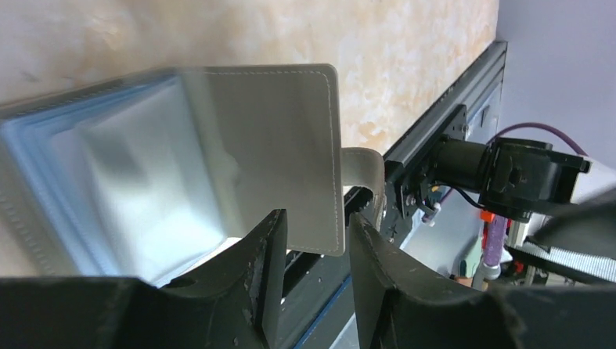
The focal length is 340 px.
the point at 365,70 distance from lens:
28 cm
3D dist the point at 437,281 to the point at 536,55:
66 cm
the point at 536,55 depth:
57 cm
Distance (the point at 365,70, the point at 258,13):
12 cm
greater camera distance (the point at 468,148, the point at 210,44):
The point at 468,148
